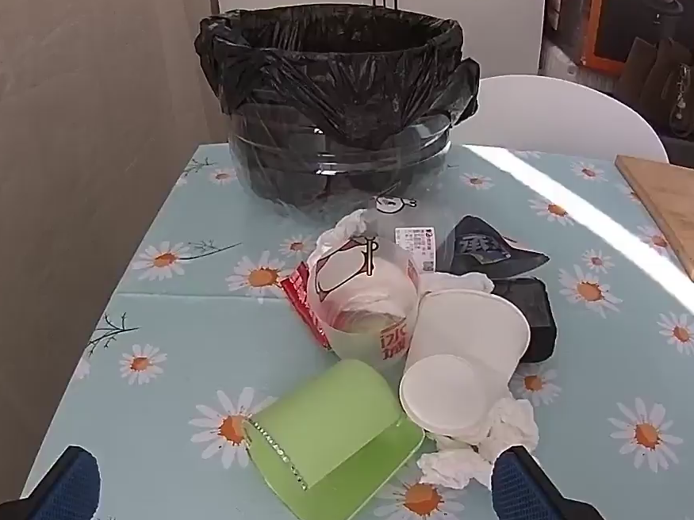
If the image is covered over from the top downward, is the green cup seen at (x=335, y=437) hidden before the white paper cup seen at (x=473, y=326)? no
Suppose the white paper cup seen at (x=473, y=326) gets towed away from the green cup seen at (x=335, y=437). Which side of the white paper cup seen at (x=473, y=326) is at the back, right or left? left
Seen from the camera, does reaching the white paper cup seen at (x=473, y=326) from its right put the hand between the green cup seen at (x=335, y=437) and the white paper cup seen at (x=473, y=326)? no
